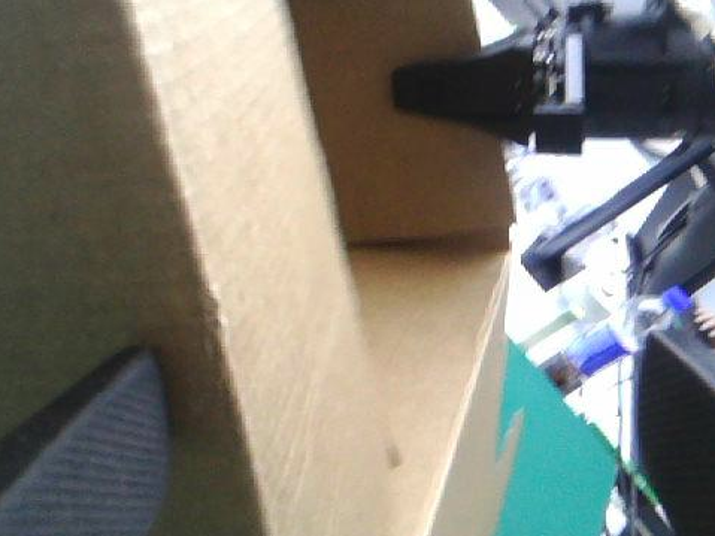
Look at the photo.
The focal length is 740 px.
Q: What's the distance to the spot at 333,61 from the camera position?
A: 0.343 m
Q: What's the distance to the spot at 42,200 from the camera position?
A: 0.116 m
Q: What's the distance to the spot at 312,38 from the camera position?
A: 0.340 m
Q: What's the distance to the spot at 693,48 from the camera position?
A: 0.322 m
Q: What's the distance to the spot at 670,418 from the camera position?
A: 0.108 m
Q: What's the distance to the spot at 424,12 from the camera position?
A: 0.321 m
